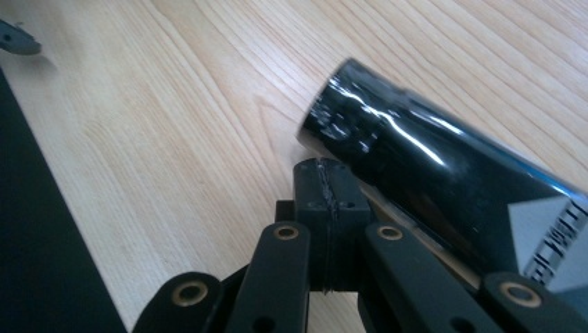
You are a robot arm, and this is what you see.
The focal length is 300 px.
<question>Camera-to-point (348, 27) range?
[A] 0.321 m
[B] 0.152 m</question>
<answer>[B] 0.152 m</answer>
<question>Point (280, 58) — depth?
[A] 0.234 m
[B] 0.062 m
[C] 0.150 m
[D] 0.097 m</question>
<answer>[C] 0.150 m</answer>
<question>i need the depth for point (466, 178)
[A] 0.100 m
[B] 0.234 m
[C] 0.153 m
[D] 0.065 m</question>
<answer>[A] 0.100 m</answer>
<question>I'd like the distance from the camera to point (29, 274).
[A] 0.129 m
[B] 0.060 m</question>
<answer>[A] 0.129 m</answer>
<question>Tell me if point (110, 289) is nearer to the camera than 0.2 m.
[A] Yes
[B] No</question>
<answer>[A] Yes</answer>
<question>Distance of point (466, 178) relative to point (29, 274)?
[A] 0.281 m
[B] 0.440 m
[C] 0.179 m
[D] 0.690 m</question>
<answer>[C] 0.179 m</answer>
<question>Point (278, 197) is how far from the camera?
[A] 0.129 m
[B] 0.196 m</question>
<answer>[A] 0.129 m</answer>
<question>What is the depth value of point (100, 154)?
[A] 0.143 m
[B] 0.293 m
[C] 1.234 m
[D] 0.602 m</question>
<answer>[A] 0.143 m</answer>
